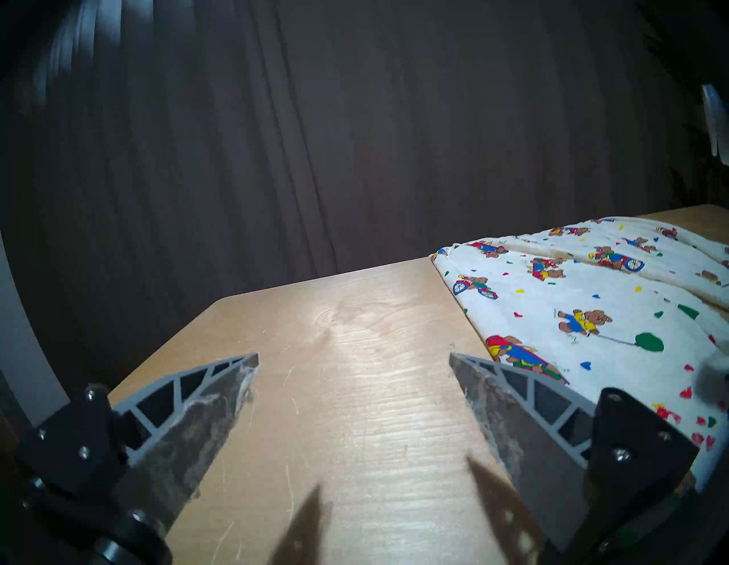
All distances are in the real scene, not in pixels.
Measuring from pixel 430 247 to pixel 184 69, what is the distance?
123.6cm

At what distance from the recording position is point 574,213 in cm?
102.2

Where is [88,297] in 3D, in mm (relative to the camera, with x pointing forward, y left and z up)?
(1267, 1490, -91)

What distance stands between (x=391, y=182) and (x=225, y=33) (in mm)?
880

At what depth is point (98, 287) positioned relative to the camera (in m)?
1.242

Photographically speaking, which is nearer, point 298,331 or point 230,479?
point 230,479

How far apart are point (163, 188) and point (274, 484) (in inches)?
51.86

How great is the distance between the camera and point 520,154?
98.1 centimetres

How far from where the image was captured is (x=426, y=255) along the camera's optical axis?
114.7 centimetres

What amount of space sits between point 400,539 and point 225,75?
1.331 metres

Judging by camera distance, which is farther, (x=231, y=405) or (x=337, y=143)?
(x=337, y=143)

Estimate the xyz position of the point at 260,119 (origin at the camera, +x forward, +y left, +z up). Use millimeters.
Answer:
(977, 374, 606)

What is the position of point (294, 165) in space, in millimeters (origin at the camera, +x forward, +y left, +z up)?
(1035, 255, 441)

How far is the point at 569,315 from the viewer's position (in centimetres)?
23.2

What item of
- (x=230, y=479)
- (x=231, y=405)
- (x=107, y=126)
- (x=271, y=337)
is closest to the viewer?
(x=231, y=405)

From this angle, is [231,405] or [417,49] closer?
[231,405]

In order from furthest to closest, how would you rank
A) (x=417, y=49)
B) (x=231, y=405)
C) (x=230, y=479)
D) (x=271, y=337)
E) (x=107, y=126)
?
1. (x=107, y=126)
2. (x=417, y=49)
3. (x=271, y=337)
4. (x=230, y=479)
5. (x=231, y=405)

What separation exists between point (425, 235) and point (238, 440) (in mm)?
1041

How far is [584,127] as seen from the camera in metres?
0.901

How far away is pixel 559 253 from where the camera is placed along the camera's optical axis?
355mm

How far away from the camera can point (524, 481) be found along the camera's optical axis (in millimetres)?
62

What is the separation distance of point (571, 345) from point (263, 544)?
24.6cm

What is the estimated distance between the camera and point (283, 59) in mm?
924
